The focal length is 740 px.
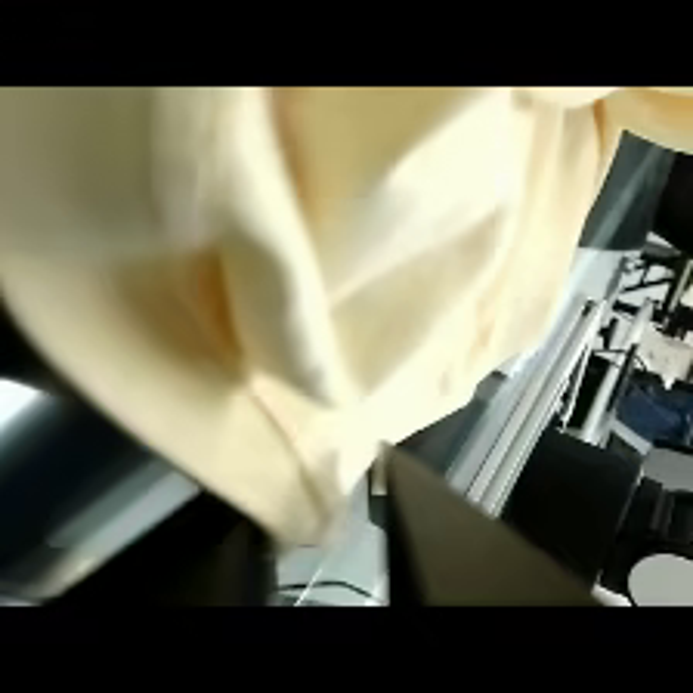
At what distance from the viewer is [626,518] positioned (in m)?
0.493

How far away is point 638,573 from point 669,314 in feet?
7.980

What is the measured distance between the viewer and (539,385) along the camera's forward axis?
55.3 centimetres

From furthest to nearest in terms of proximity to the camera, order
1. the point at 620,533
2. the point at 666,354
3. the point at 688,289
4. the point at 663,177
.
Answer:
the point at 688,289
the point at 666,354
the point at 663,177
the point at 620,533

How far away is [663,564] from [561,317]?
190 millimetres

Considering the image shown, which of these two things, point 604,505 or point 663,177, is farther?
point 663,177

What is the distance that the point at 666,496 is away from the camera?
50.8cm

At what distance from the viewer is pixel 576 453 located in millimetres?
520

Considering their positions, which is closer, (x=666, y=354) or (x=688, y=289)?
(x=666, y=354)

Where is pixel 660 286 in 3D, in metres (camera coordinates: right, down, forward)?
(1.257, -0.268, 2.763)

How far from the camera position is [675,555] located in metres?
0.470

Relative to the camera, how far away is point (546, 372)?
22.08 inches

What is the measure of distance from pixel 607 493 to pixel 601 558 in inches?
1.68

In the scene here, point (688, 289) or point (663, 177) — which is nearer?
point (663, 177)

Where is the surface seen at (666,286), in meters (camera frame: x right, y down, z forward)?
(1.275, -0.267, 2.751)

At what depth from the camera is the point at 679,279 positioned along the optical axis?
8.648ft

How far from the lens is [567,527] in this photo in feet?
1.641

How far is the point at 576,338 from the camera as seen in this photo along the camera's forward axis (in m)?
0.592

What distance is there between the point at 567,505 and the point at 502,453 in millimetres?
55

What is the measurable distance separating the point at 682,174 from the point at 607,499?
126.1 centimetres

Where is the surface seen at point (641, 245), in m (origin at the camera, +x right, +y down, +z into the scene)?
(0.373, -0.131, 0.869)

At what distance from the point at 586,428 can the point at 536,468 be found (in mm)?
988

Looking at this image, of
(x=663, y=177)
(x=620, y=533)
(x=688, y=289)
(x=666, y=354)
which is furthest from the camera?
(x=688, y=289)
